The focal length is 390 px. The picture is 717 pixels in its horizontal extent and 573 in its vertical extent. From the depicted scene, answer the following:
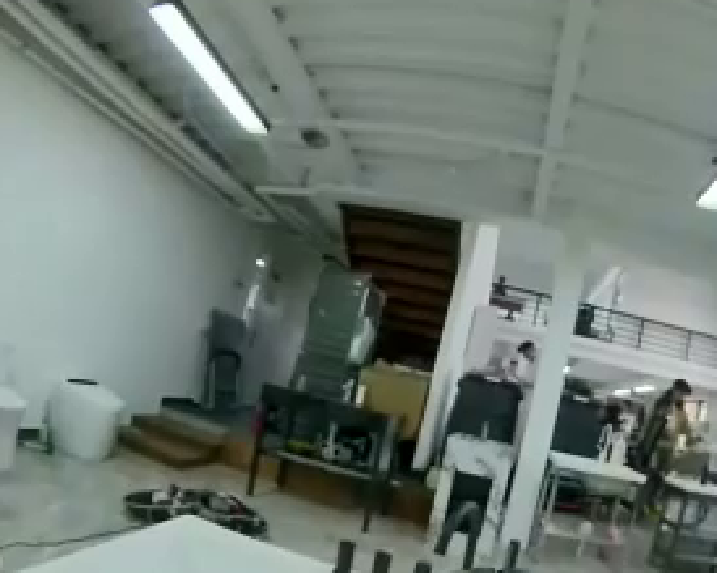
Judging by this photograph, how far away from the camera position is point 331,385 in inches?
142.47

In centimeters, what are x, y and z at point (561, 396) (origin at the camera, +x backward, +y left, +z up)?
(-291.9, -167.2, -89.3)

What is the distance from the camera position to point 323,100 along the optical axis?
3.074 meters

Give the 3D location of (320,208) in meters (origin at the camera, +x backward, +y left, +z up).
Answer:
(-4.448, 0.411, 0.833)

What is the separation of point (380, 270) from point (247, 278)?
1.765 m

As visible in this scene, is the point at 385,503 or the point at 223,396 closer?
the point at 385,503

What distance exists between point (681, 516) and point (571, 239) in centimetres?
252.1

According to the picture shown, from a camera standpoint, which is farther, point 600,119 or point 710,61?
point 600,119

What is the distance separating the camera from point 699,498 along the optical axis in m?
1.947

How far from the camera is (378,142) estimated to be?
3417 millimetres

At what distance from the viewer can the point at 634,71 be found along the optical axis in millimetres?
1728

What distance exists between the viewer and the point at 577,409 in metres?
2.834

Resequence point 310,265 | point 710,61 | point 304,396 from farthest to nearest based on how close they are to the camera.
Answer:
point 310,265
point 304,396
point 710,61

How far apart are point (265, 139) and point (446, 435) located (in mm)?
2977

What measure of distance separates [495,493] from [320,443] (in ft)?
5.234

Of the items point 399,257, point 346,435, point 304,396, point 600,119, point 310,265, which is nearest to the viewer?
point 600,119

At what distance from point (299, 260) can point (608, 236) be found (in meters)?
4.112

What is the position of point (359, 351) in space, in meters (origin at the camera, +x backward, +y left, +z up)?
(-3.842, 0.000, -0.617)

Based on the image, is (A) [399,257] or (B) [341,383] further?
(A) [399,257]

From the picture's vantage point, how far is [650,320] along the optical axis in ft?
17.947

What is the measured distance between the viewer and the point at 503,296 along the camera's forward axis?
215.66 inches

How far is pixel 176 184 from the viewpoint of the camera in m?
4.084

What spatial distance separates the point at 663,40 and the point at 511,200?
1.942m
